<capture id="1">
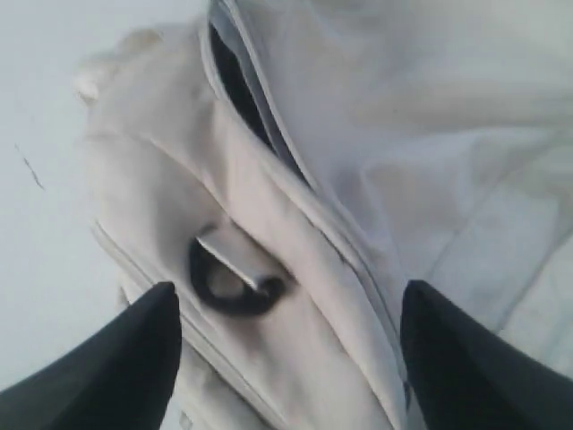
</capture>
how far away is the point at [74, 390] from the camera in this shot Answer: 2.7 inches
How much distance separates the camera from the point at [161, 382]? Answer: 4.0 inches
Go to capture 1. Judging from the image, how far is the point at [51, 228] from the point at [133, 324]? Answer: 11.7 inches
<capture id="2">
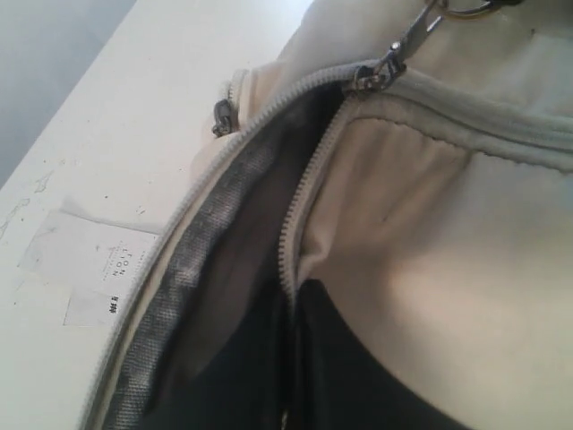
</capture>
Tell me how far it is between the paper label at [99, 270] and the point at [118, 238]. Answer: 1.0 inches
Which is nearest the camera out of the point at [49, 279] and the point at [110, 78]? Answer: the point at [49, 279]
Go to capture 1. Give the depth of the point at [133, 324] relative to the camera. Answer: 3.6 inches
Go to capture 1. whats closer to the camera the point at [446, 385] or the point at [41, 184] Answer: the point at [446, 385]
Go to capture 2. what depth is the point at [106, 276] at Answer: 12.5 inches
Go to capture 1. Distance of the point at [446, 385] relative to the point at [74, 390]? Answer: 2.7 inches
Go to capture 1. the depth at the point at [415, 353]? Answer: 4.3 inches
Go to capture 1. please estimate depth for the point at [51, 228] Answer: 13.7 inches
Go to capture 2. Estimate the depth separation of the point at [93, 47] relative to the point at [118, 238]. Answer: 5.5 inches
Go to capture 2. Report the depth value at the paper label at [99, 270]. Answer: 12.6 inches
